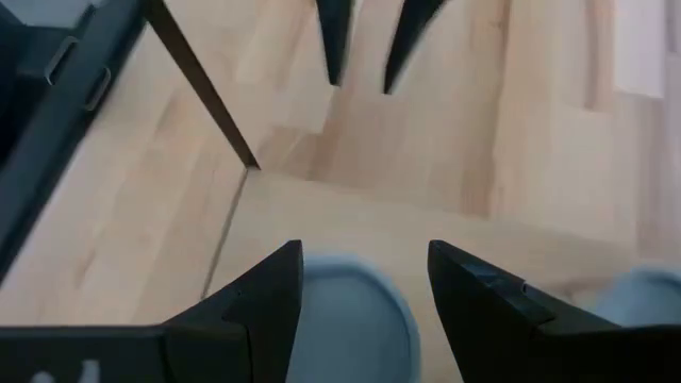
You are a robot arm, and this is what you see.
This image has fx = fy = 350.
depth excess of the surface at [532, 51] over the surface at [198, 219]: 5 cm.
depth excess of the surface at [27, 263] over the surface at [503, 238]: 4 cm.
depth of the surface at [632, 176]: 27 cm.
the surface at [46, 288] distance from viewpoint: 25 cm.
the surface at [572, 220] camera range: 26 cm.
